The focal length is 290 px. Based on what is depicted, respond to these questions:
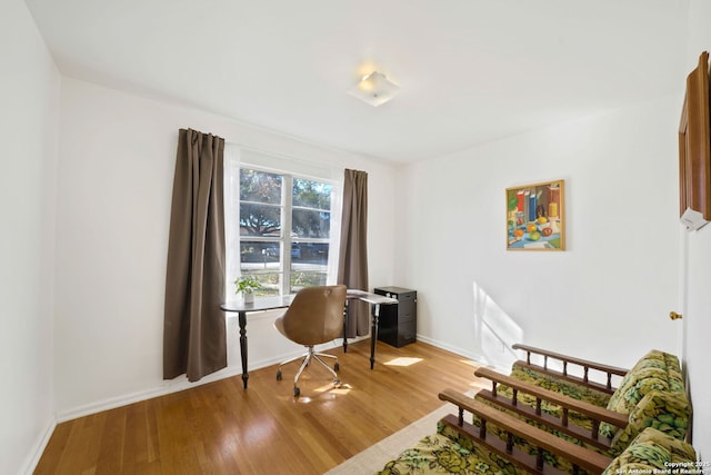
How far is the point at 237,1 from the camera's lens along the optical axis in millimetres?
1461

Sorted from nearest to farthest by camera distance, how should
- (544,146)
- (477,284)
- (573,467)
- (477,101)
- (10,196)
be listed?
1. (573,467)
2. (10,196)
3. (477,101)
4. (544,146)
5. (477,284)

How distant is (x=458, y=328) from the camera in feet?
11.7

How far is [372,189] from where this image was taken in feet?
13.6

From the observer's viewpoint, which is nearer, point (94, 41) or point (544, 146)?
point (94, 41)

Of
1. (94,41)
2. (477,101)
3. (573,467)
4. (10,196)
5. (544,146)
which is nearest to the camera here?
(573,467)

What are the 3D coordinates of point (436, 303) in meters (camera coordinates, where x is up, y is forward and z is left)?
(-0.87, 3.85, -1.07)

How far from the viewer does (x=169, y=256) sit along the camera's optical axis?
2521 mm

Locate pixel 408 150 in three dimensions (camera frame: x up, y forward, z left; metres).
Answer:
(1.10, 3.69, -0.67)

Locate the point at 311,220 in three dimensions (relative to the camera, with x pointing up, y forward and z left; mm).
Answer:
(210, 3660, 553)

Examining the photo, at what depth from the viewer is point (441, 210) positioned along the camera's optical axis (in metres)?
3.80

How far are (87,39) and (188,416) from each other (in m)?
2.63

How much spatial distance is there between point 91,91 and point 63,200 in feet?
2.83

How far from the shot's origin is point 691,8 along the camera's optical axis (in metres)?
1.36

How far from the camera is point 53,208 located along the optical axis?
6.82 ft

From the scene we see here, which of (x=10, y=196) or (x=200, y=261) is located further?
(x=200, y=261)

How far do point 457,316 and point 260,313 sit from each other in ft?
7.64

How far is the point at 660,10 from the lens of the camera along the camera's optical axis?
145cm

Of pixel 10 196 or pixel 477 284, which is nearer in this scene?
pixel 10 196

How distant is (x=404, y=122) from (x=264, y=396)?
2.83 metres

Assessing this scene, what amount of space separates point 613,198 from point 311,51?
2685 millimetres

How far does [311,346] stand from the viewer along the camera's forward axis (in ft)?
9.35

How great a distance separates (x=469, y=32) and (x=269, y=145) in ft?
7.22
